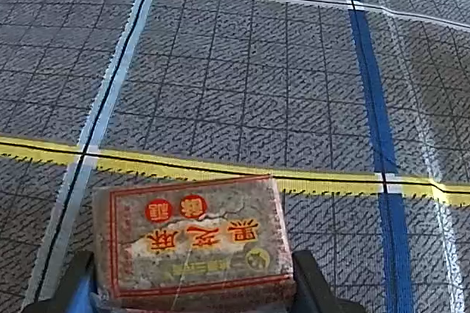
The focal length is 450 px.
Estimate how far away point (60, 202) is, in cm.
14.2
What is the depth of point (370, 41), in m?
0.194
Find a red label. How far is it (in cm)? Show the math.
Position in the image: (189, 247)
Endpoints: (93, 261), (288, 243)
Size in pixels = √((288 − 93)² + (261 − 243)²) = 196 px
True size ≈ 4.8 cm
Distance = focal length × true size / size in pixels = 450 × 4.8 / 196 = 11.0 cm
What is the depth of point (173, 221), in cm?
11.2
